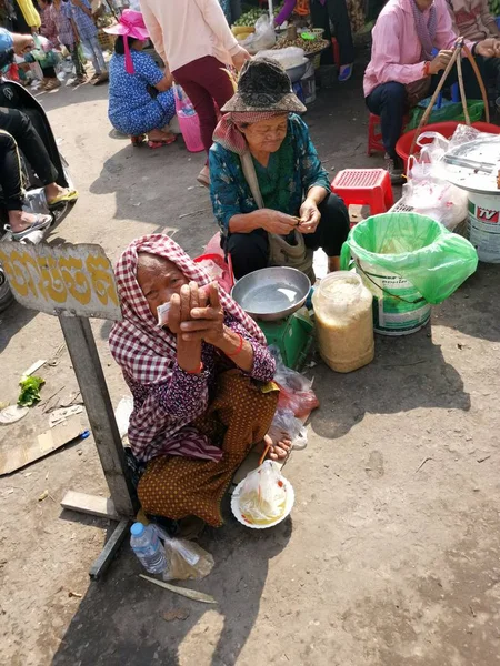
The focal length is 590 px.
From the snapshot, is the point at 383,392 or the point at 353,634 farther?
the point at 383,392

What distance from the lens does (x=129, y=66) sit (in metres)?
6.02

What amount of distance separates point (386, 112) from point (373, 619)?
11.9 ft

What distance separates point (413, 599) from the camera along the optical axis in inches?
81.4

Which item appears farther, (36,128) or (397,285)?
(36,128)

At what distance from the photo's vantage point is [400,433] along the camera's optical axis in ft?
8.82

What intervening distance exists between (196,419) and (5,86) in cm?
379

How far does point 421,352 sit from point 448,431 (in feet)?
1.83

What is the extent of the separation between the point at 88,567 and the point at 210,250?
202 cm

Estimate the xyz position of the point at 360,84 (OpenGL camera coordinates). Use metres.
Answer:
(1.25, 2.82, -6.64)

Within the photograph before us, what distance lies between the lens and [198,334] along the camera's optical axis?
1965 mm

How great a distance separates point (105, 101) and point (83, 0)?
224cm

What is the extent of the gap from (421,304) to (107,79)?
8168 millimetres

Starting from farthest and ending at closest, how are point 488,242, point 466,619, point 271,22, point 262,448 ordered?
point 271,22 > point 488,242 > point 262,448 > point 466,619

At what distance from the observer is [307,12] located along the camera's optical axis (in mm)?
7137

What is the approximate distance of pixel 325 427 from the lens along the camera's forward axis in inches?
110

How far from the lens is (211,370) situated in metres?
2.38

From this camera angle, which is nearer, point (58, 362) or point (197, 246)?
point (58, 362)

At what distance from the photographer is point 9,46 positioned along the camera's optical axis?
475 centimetres

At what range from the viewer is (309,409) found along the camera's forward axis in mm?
2859

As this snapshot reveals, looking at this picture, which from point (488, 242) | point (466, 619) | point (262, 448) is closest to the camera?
point (466, 619)

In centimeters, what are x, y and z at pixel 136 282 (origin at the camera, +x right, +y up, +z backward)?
(-41, 18, -210)

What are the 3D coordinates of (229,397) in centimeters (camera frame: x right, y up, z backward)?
(-8, -26, -233)
